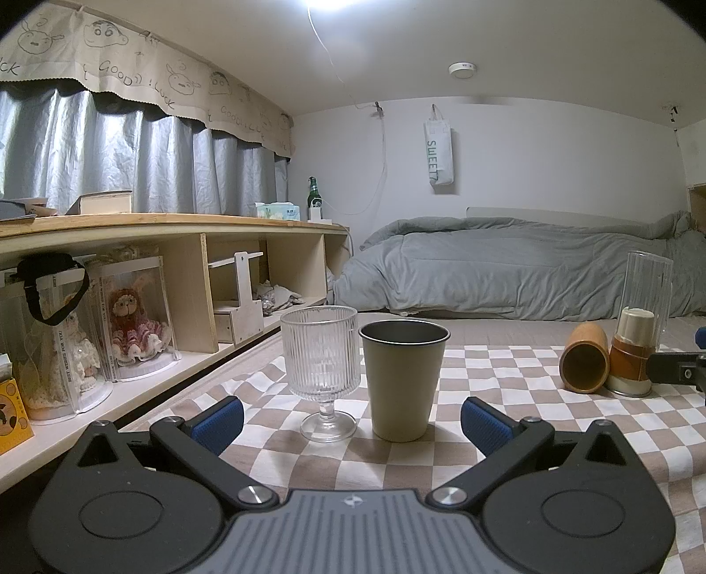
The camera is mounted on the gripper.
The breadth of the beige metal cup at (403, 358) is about 0.066 m.
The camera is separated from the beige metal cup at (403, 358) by 0.271 m.
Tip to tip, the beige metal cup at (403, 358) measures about 0.121 m.
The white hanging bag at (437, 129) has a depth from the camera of 1.255 m.
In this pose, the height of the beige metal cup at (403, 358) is 0.104 m.
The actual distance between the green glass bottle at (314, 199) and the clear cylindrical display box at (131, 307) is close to 1.120 m.
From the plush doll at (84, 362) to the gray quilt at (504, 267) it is 1.213 m.
